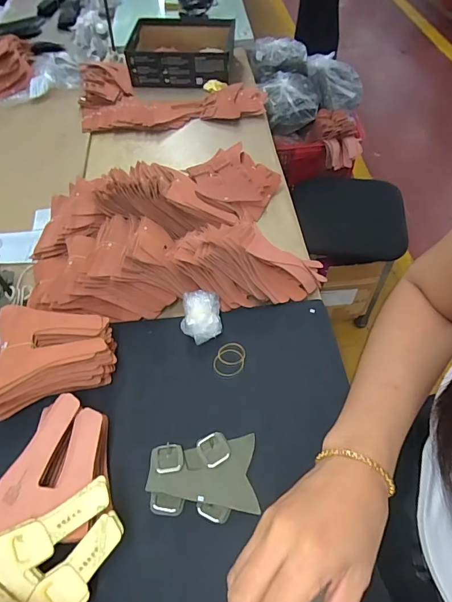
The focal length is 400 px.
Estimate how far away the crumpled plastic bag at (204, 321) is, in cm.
71.6
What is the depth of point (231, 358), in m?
0.70
